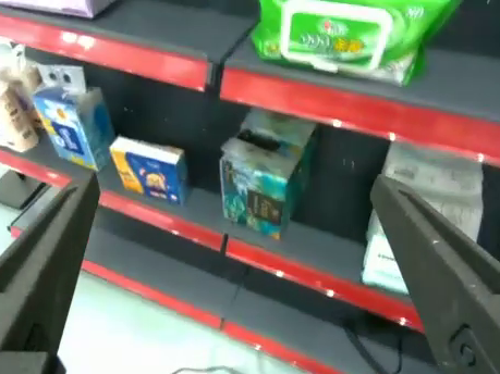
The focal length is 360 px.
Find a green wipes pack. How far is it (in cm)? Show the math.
Position in the image: (357, 39)
Endpoints: (253, 42), (426, 42)
Apparent span = 426 - 253 = 173 px
Physical span: about 19.2 cm
Distance = focal length * physical span / apparent span = 360 * 19.2 / 173 = 40.0 cm
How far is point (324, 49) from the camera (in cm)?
41.3
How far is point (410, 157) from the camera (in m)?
0.708
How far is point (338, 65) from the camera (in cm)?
42.2
